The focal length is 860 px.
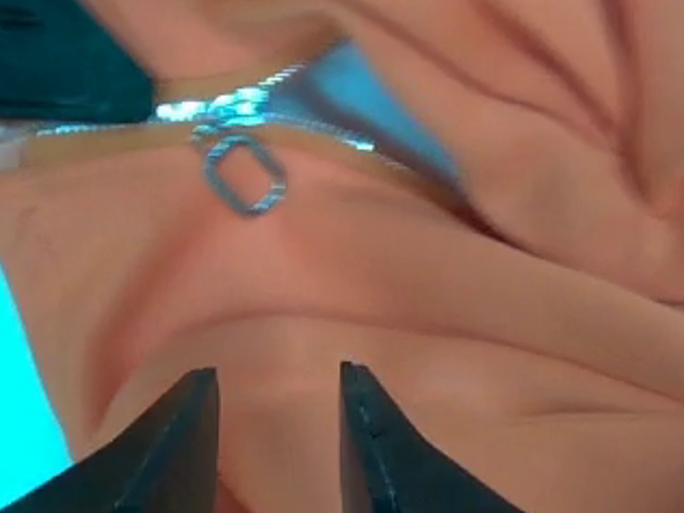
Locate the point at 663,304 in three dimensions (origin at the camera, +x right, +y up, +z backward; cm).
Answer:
(7.2, -1.1, -19.5)

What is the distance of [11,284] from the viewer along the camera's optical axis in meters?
0.219

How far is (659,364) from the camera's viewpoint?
19.2cm

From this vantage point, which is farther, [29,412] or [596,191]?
[29,412]

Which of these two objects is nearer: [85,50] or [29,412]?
[85,50]

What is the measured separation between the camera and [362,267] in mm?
213

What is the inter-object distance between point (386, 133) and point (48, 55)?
0.085 meters

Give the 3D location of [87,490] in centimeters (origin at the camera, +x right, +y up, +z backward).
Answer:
(-2.7, -2.5, -8.9)

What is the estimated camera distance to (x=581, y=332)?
0.643 feet

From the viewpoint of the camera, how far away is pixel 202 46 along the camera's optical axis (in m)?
0.215

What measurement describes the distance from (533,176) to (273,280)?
2.69 inches

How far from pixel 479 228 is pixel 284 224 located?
0.049m

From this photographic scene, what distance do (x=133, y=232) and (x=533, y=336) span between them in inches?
4.05

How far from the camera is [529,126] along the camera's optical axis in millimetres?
198

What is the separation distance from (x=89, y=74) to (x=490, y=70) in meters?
0.097

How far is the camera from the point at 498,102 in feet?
0.656

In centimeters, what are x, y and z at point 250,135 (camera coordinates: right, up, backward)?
(-2.4, 3.1, -22.1)

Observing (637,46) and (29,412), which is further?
(29,412)

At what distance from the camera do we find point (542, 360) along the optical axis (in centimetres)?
19.8

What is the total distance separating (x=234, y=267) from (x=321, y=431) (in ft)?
0.158

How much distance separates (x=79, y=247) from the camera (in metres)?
0.219
